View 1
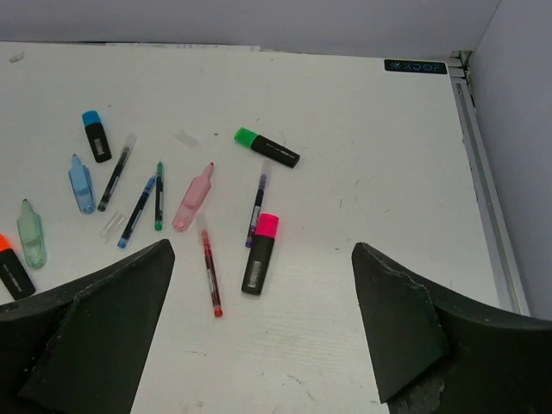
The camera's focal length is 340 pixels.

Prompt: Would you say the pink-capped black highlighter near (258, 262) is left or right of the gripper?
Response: Left.

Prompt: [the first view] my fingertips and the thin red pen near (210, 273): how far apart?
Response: 28.2 cm.

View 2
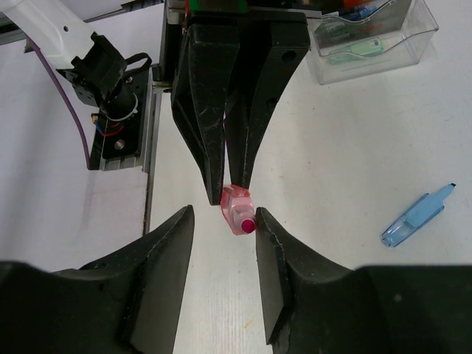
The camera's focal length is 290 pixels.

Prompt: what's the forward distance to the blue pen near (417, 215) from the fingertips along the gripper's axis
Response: 10.7 cm.

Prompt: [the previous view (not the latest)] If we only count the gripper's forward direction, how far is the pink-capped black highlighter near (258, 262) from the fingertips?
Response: 13.2 cm.

